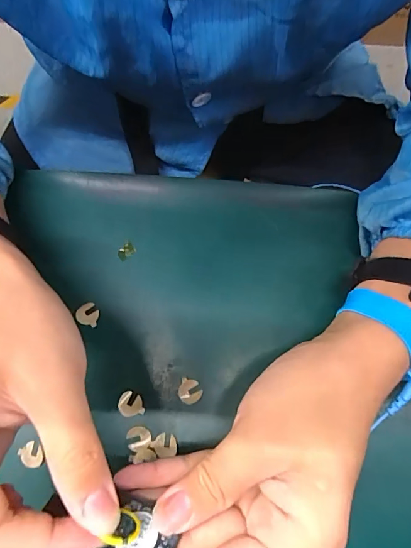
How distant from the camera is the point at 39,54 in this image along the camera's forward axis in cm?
48.0

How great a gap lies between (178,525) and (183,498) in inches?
0.41

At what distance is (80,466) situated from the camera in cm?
16.6

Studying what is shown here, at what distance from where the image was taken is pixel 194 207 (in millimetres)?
335

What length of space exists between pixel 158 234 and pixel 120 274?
4.6 cm

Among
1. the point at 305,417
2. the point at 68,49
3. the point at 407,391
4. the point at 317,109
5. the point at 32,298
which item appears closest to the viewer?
the point at 305,417

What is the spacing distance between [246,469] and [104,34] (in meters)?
0.291

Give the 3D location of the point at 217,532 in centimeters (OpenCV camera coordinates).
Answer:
(0.6, 11.8, 18.1)

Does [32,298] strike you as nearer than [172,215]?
Yes

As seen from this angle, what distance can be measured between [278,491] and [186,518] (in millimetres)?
43

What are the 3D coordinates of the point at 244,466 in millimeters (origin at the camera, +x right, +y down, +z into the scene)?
(18, 87, 178)

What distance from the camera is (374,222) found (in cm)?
26.7

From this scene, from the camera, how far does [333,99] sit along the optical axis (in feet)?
1.558

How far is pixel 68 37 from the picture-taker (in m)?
0.297

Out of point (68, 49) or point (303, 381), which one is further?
point (68, 49)

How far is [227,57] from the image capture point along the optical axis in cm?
29.7

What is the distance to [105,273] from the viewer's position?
317 mm

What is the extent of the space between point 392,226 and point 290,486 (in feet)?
0.598

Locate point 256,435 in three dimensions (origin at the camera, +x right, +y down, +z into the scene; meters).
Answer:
(0.023, 0.073, 0.178)

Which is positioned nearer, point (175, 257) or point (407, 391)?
point (407, 391)

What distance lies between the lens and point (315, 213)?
1.082 feet

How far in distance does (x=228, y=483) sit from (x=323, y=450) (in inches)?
1.81

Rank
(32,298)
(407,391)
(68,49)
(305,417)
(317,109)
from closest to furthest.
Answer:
(305,417) < (32,298) < (407,391) < (68,49) < (317,109)
